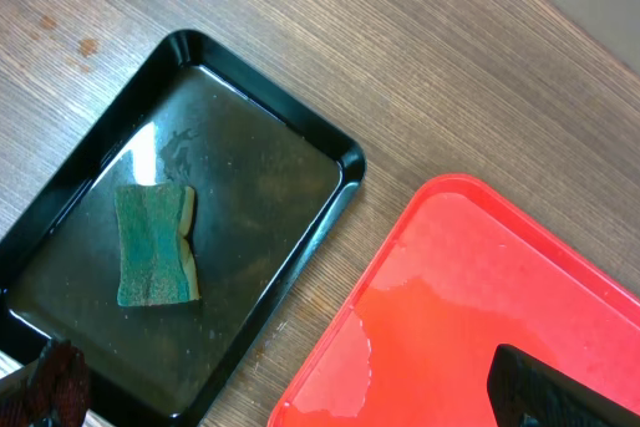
> Is the green sponge at (x=153, y=207) still farther away than 0.11 m along the line the tool tip is pointing? (Y/N)
Y.
> Is the black tray at (x=272, y=167) still farther away than 0.17 m along the line the tool tip is pointing? (Y/N)
Y.
> Before grasping the black tray at (x=272, y=167), should you move the gripper right? (Y/N)
N.
> quick check: the green sponge at (x=153, y=207) left or right of the tool tip
Left.
